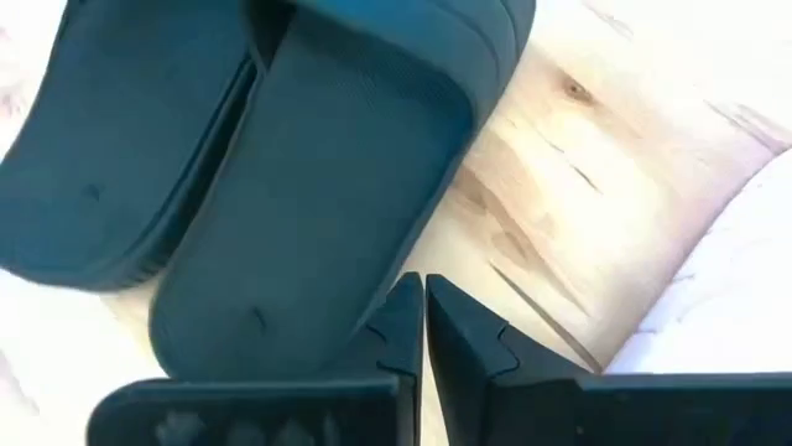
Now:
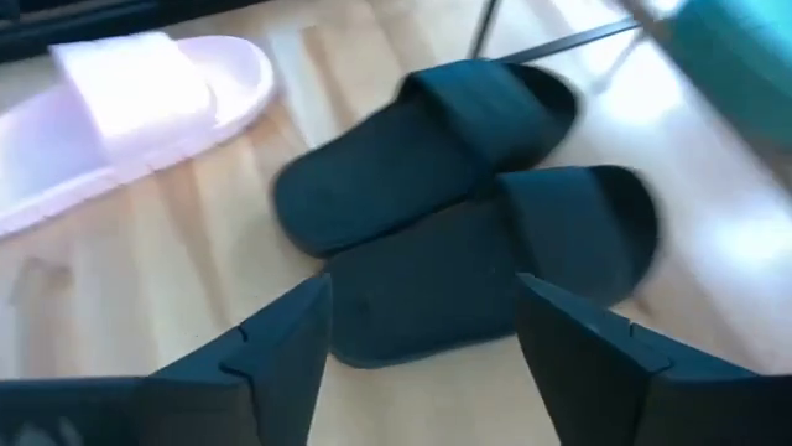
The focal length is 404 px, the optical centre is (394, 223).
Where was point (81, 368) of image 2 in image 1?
out of view
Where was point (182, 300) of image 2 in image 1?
out of view
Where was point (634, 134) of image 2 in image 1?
out of view
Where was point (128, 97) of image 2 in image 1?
out of view
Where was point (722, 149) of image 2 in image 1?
out of view
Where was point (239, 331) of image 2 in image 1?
on the gripper
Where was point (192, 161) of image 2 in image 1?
out of view
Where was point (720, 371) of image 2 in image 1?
on the gripper
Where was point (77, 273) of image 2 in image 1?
out of view
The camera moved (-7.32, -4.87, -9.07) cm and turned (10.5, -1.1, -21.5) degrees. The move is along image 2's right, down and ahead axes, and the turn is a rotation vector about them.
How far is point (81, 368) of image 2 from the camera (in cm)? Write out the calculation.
Same point in image 1: out of view, so can't triangulate
Depth ≈ 24.4 cm
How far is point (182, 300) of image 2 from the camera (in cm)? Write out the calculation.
Same point in image 1: out of view, so can't triangulate
Depth ≈ 26.4 cm
